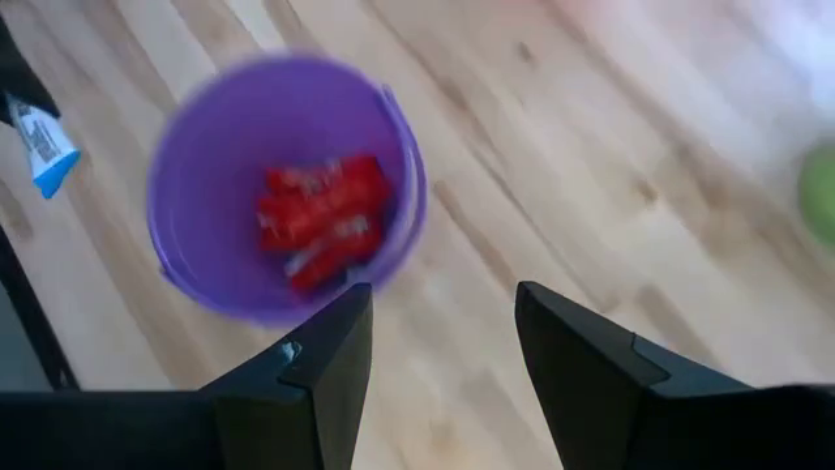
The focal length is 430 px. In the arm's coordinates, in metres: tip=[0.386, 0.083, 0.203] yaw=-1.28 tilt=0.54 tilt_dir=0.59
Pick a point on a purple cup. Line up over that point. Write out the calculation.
Purple cup: at (291, 111)
Where the gripper would land: (481, 302)
Offset right in the image ≈ -0.113 m
Offset up in the image ≈ 0.120 m
Image right, in the arm's axes = (cos(yaw), sin(yaw)) = (cos(-1.28), sin(-1.28)) = (0.287, -0.958)
Image up, in the arm's axes = (-sin(yaw), cos(yaw)) = (0.958, 0.287)
Move = offset right · image right + offset up · image up = -0.113 · (0.287, -0.958) + 0.120 · (0.958, 0.287) = (0.083, 0.143) m
Goal = tip + move = (0.386, 0.083) + (0.083, 0.143) = (0.469, 0.226) m
Length of the move = √(0.083² + 0.143²) = 0.165 m
Lined up before the move (within 0.02 m)? 0.165 ≥ 0.02, so no
